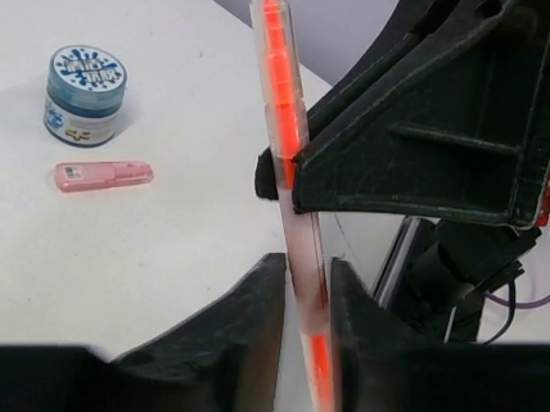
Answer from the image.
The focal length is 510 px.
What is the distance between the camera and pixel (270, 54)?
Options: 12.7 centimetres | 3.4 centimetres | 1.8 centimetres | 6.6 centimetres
12.7 centimetres
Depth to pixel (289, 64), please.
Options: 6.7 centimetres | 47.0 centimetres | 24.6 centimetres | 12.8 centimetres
12.8 centimetres
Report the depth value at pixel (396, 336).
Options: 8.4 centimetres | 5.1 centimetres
8.4 centimetres
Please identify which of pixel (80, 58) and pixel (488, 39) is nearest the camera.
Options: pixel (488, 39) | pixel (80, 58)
pixel (488, 39)
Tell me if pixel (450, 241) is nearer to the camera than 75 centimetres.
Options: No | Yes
Yes
